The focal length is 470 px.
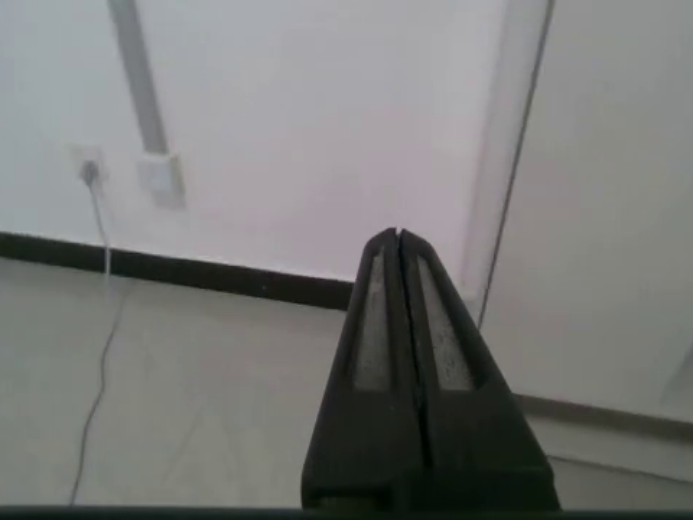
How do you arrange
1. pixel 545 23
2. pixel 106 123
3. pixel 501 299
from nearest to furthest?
pixel 545 23
pixel 501 299
pixel 106 123

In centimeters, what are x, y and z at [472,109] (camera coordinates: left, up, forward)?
(-16.1, 19.2, 59.5)

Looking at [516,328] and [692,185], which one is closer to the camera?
[692,185]

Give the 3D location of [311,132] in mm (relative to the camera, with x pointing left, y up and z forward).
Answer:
(49, 178, 658)

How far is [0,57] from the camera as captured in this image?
0.70 metres

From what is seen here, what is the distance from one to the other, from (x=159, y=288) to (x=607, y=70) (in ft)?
2.46

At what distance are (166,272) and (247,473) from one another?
1.267 feet

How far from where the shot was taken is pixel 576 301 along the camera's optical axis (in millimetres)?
462

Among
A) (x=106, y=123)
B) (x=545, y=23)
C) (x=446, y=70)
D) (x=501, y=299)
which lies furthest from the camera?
(x=106, y=123)

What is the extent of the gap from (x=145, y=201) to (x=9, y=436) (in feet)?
1.26

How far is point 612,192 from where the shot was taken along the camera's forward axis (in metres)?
0.39

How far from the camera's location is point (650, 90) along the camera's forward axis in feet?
1.13

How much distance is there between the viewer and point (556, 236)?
425 mm

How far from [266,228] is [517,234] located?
429 millimetres

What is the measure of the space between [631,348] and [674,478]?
0.27m

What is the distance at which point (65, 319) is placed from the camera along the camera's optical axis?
799 millimetres

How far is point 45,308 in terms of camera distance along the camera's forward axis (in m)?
0.82

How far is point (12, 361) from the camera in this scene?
739 millimetres

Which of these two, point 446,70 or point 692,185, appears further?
point 446,70

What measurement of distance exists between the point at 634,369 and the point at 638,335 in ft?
0.16

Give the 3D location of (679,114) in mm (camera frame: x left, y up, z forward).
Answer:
(-254, 111, 349)

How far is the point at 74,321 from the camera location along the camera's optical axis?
0.80 metres

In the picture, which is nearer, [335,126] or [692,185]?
[692,185]
